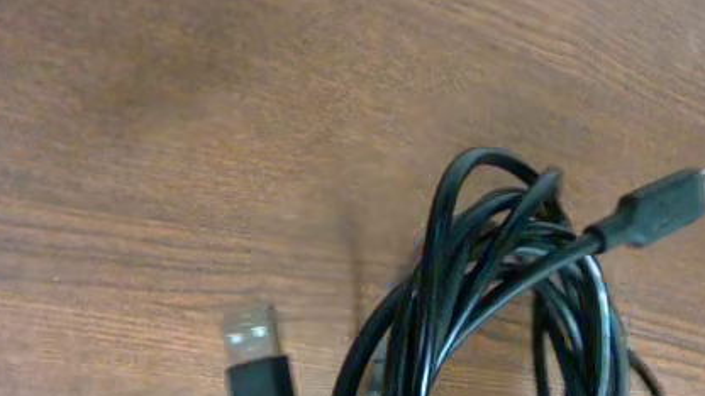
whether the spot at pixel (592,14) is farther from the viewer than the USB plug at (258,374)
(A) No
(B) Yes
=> (B) Yes
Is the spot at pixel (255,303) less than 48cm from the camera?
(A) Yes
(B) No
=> (A) Yes
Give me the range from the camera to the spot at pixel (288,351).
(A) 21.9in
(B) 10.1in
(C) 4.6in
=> (B) 10.1in
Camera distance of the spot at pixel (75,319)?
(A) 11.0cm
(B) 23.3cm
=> (B) 23.3cm
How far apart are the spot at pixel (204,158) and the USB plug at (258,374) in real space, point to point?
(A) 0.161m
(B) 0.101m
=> (B) 0.101m
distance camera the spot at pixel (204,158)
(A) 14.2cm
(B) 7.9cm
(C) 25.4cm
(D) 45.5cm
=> (C) 25.4cm
